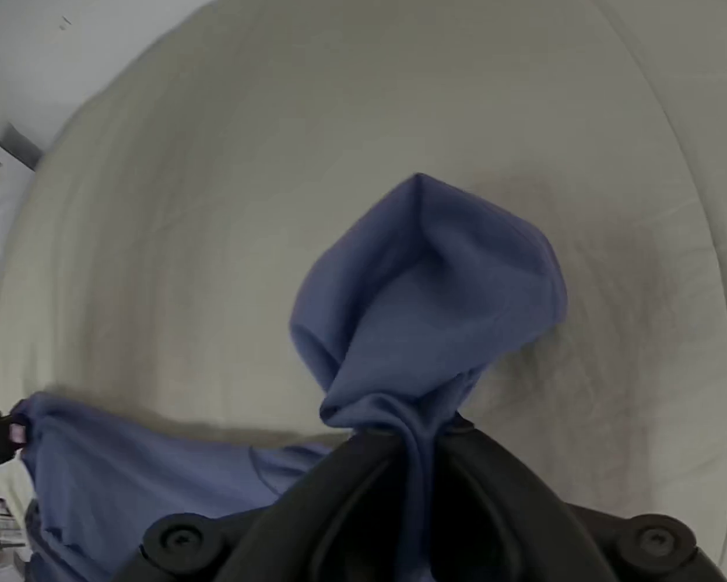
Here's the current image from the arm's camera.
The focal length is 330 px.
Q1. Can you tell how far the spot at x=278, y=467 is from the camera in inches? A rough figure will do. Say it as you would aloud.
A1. Five inches

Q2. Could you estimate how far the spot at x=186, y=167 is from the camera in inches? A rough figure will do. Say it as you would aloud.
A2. Nine inches

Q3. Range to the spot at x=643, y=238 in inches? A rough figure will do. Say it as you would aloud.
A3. Four inches

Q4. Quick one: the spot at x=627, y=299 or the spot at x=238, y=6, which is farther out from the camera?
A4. The spot at x=238, y=6

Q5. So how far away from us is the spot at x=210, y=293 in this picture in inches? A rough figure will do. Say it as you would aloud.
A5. Seven inches

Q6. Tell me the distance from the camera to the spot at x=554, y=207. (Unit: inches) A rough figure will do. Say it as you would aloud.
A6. Four inches

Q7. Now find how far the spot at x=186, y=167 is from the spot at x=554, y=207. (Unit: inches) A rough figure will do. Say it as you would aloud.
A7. Nine inches

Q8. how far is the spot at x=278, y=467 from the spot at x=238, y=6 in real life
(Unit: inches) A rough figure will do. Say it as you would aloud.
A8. Twenty-three inches

